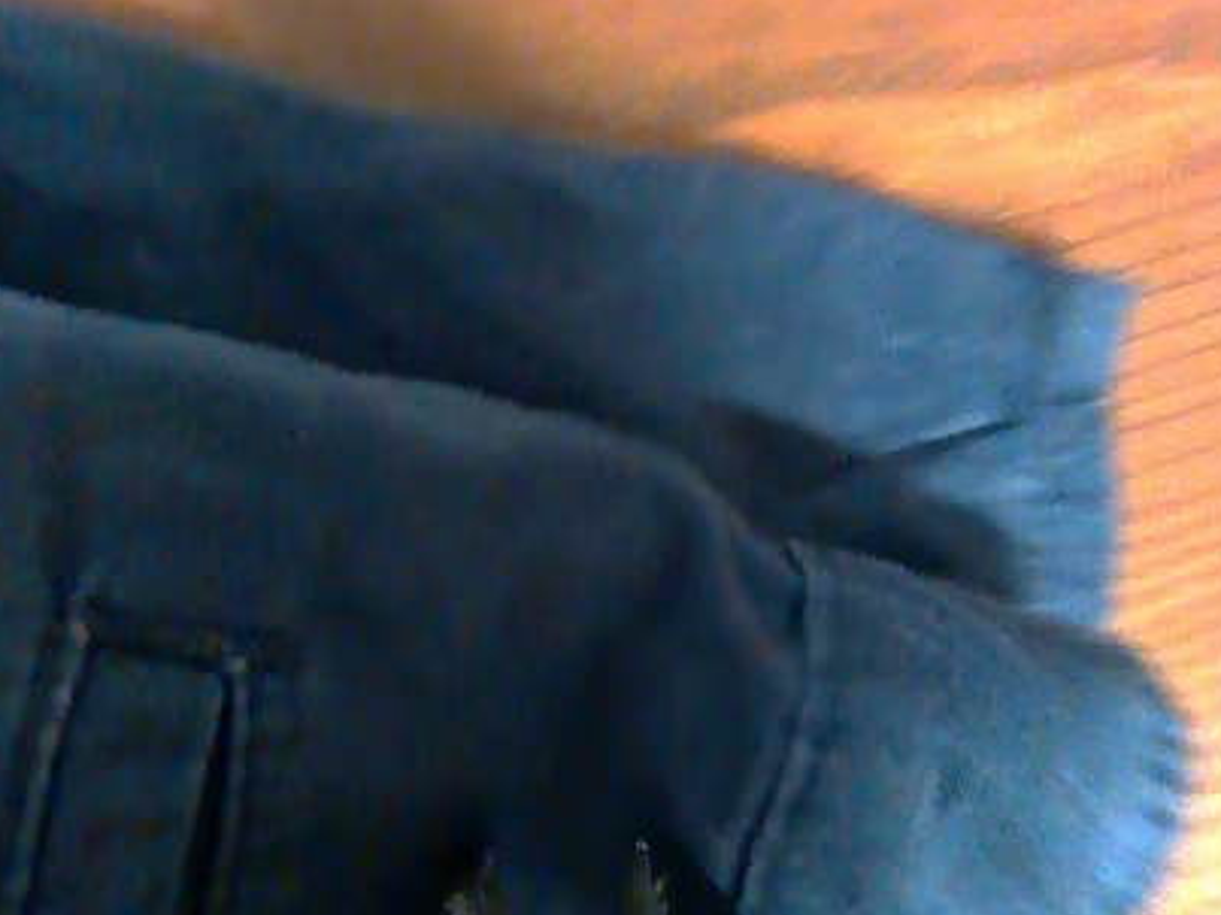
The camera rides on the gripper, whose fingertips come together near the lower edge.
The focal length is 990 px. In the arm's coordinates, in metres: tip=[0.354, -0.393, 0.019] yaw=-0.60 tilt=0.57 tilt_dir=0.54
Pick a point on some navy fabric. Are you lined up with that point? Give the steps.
Navy fabric: pixel (252, 462)
Spot straight below the gripper: (525, 850)
Error right in the image ≈ -0.030 m
Error up in the image ≈ 0.042 m
Image right, in the arm's axes = (cos(yaw), sin(yaw)) = (cos(-0.60), sin(-0.60)) = (0.825, -0.565)
Image up, in the arm's axes = (-sin(yaw), cos(yaw)) = (0.565, 0.825)
Move = error right × image right + error up × image up = -0.030 × (0.825, -0.565) + 0.042 × (0.565, 0.825) = (-0.001, 0.052) m
Goal = tip + move = (0.354, -0.393) + (-0.001, 0.052) = (0.353, -0.341) m
Distance to move = √((-0.001)² + 0.052²) = 0.052 m
Lined up (within 0.02 m)? 0.052 ≥ 0.02, so no
